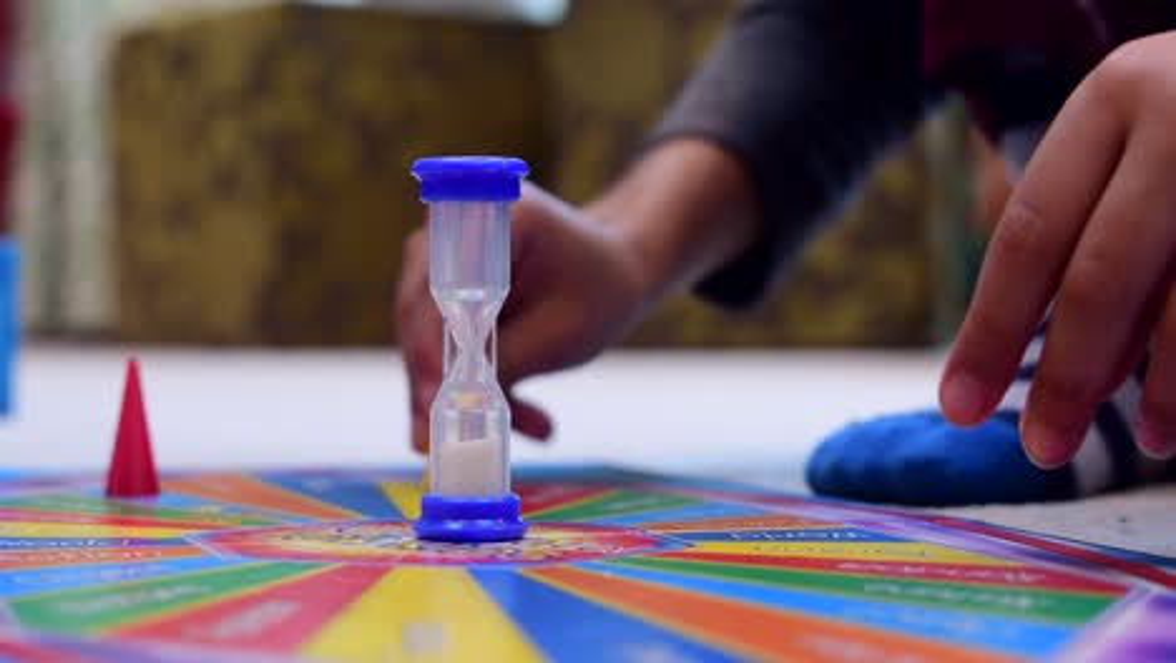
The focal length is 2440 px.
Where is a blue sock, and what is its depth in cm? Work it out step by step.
Pixel: (976, 455)
Edge pixels: (807, 468), (1159, 463)
Apparent size = √((1159 − 807)² + (468 − 463)²) = 352 px
Physical size ≈ 9.7 cm
Depth = focal length × physical size ÷ apparent size = 2440 × 9.7 ÷ 352 = 67.2 cm
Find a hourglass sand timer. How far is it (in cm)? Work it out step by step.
Pixel: (468, 347)
Edge pixels: (468, 156), (468, 538)
Apparent size = 538 − 156 = 382 px
Physical size ≈ 8.4 cm
Depth = focal length × physical size ÷ apparent size = 2440 × 8.4 ÷ 382 = 53.7 cm
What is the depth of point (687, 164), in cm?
78.8
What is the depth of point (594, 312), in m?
0.709
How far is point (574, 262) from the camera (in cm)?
69.7
